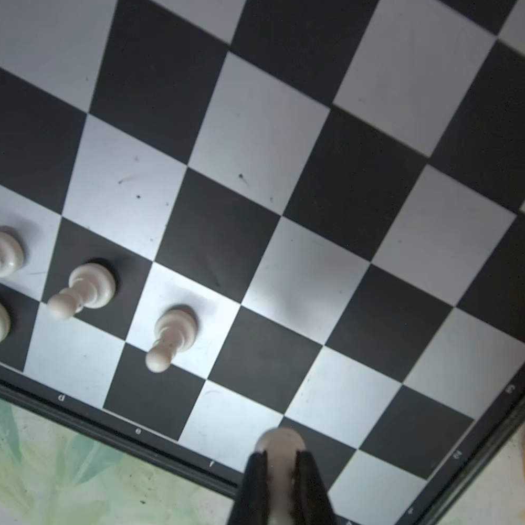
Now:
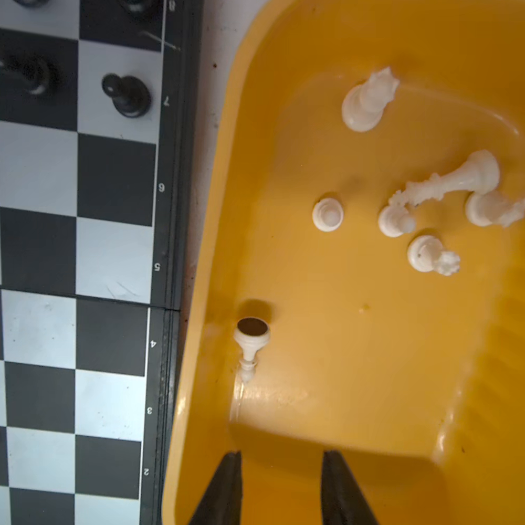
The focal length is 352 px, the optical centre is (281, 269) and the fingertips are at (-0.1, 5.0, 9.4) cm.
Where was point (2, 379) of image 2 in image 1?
[354, 286]
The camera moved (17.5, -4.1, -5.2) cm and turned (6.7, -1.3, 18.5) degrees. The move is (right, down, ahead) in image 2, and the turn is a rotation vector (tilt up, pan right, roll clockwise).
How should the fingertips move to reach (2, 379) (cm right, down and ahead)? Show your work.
Match in image 1: (354, 286)
Lens distortion: small
Corrected for the turn = (354, 286) rotated by (-6.7, 1.3, -18.5) degrees = (371, 301)
Parallax in x = 371 - 2 = 369 px
Pixels from centre = 371 - 281 = 90 px
Depth = (focal length · move right - pixels from centre · move ahead) / parallax = (352 · 17.5 - 90 · (-5.2)) / 369 = (6160 - (-468)) / 369 = 6628 / 369 = 18.0 cm
Right of the camera ≈ -14.2 cm
Down from the camera ≈ 5.2 cm
From the fingertips = (right, down, depth) - fingertips = (-14.2, 5.2, 18.0) - (-0.1, 5.0, 9.4) = (-14.1, 0.2, 8.6) cm
Between the fingers? no
